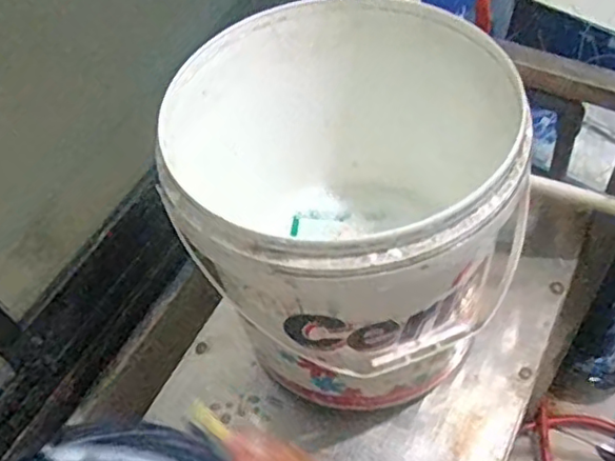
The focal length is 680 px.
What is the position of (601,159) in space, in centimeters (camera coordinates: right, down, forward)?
(46.6, -11.2, 104.0)

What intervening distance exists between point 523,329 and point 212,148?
406mm

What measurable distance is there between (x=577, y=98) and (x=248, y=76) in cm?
36.5

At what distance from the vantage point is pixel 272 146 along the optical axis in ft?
2.522

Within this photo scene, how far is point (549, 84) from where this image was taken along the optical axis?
734 mm

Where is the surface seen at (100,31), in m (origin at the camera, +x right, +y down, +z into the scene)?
(-0.300, -0.292, 0.997)

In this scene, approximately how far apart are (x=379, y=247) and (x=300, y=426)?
35.7 centimetres

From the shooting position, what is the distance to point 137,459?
1.655 ft

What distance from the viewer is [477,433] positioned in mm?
727

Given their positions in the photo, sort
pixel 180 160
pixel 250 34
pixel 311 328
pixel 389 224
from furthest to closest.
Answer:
pixel 389 224 → pixel 180 160 → pixel 250 34 → pixel 311 328

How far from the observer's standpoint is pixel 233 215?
31.11 inches

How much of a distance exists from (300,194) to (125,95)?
1.315 feet

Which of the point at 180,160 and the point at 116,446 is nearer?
the point at 116,446

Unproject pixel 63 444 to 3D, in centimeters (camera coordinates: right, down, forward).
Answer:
(-17.8, 15.7, 52.6)

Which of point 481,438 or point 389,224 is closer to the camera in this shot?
point 481,438

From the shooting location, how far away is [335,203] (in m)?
0.819

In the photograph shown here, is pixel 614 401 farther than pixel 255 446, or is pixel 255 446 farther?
pixel 614 401

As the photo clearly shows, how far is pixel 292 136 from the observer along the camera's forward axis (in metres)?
0.769

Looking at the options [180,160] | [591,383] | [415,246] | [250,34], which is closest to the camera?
[415,246]

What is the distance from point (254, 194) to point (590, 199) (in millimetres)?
380

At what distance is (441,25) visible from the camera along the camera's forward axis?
63.0 cm

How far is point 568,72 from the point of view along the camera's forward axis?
2.330 ft

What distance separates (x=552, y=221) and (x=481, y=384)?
0.223 meters
